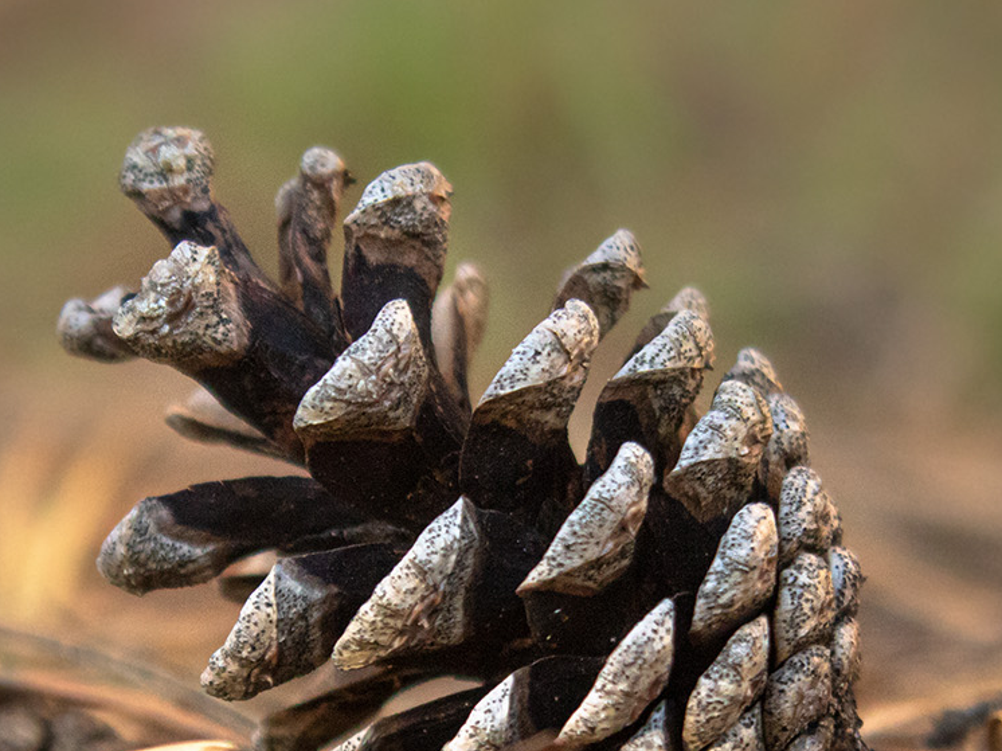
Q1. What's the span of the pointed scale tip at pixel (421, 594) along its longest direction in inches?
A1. 0.4 inches

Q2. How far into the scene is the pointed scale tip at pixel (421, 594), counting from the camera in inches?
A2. 4.4 inches

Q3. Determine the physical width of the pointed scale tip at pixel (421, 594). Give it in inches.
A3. 0.2 inches

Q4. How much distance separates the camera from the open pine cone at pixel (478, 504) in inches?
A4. 4.6 inches

